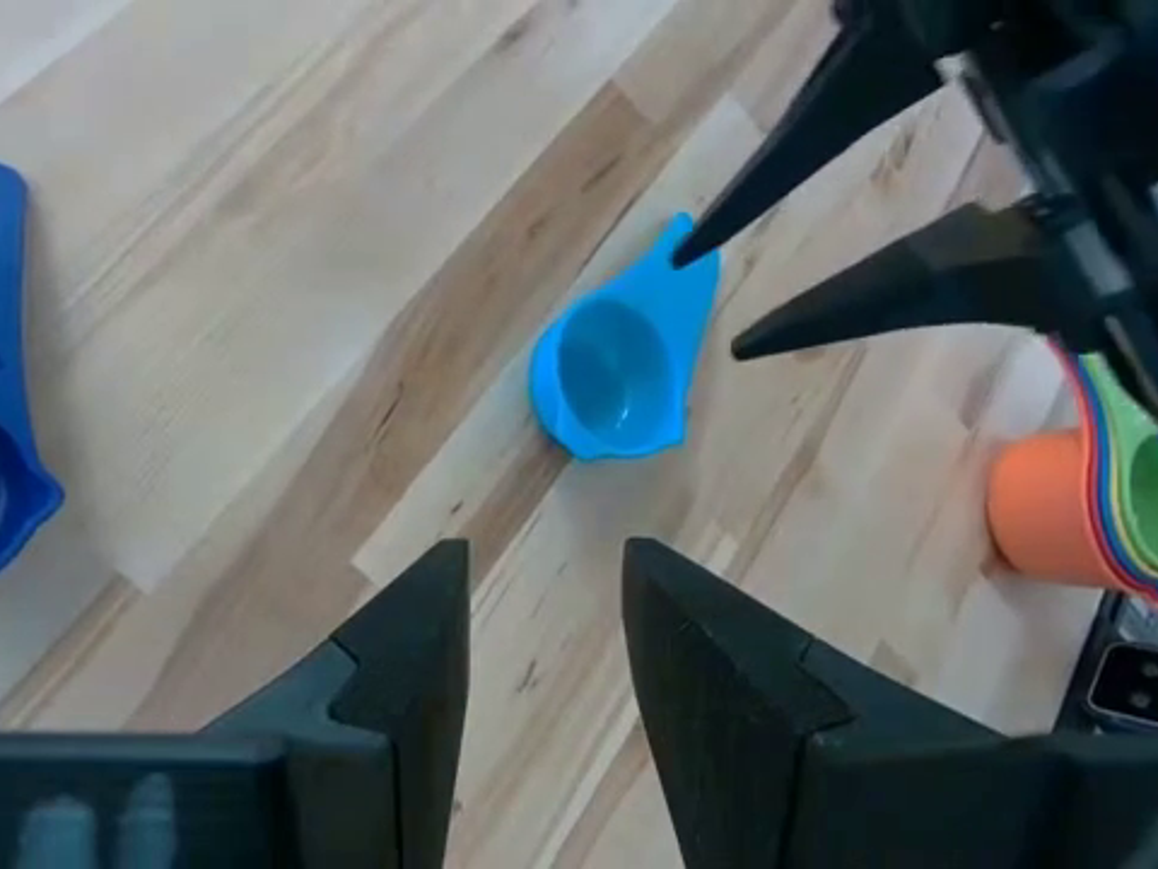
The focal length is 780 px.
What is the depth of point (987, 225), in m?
0.193
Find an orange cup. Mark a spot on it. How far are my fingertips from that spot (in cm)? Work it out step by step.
Where the fingertips would meet: at (557, 578), depth: about 11.0 cm
Orange cup: at (1036, 503), depth: about 38.3 cm
Forward = object depth - fingertip depth = 38.3 - 11.0 = 27.3 cm
Right of the fingertips: about 26.3 cm
Down from the fingertips: about 1.2 cm
Distance = sqrt(forward^2 + right^2 + down^2) = sqrt(27.3^2 + 26.3^2 + 1.2^2) = 37.9 cm
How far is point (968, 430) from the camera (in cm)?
41.3
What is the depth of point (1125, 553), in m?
0.354
